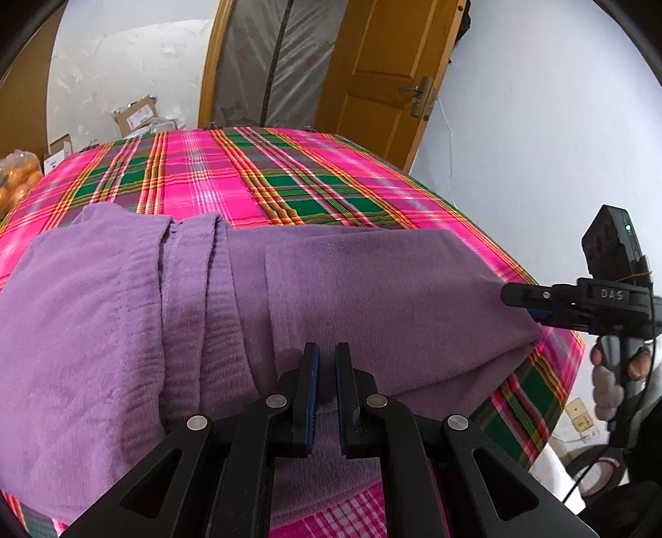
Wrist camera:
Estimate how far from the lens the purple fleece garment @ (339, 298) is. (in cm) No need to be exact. 15 cm
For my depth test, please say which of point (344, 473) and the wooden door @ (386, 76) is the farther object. The wooden door @ (386, 76)
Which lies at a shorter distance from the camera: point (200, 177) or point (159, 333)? Point (159, 333)
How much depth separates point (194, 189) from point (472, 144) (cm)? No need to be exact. 60 cm
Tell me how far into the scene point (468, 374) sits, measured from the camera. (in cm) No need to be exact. 15 cm
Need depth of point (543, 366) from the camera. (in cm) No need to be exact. 17 cm
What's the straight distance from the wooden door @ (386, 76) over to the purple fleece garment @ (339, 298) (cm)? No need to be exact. 128 cm
